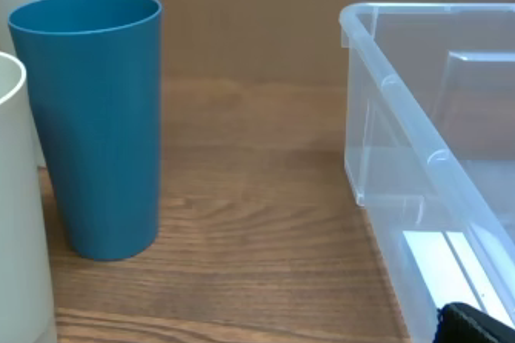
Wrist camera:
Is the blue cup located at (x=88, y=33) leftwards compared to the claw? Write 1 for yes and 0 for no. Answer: 1
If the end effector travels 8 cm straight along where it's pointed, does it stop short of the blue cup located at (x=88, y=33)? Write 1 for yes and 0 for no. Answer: 1
